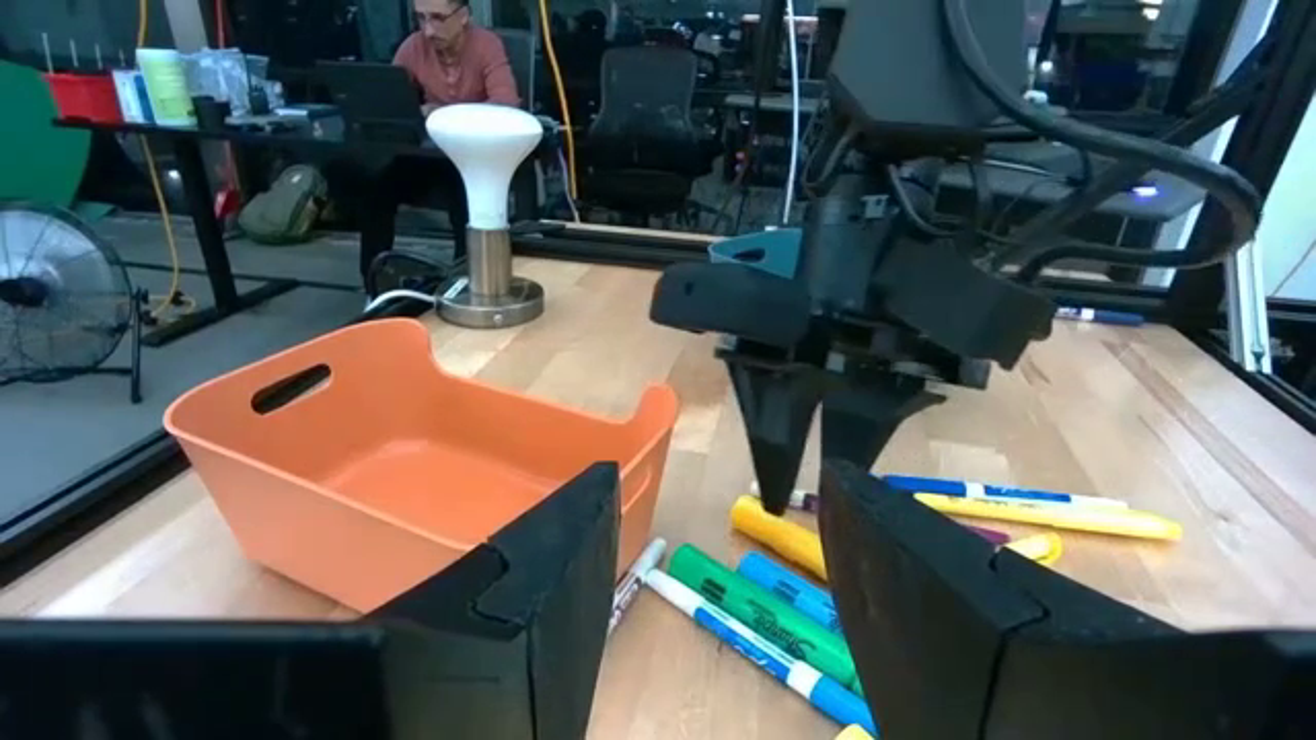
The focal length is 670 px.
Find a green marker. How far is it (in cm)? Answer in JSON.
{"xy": [815, 646], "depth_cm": 26.9}
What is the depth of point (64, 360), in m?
2.114
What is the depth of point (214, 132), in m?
2.068
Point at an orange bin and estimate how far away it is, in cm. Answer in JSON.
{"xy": [367, 475], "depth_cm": 37.8}
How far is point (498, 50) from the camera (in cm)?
256.9
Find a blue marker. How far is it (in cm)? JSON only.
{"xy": [761, 568], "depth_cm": 30.8}
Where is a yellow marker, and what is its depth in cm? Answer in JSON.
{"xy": [1125, 523], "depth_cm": 35.8}
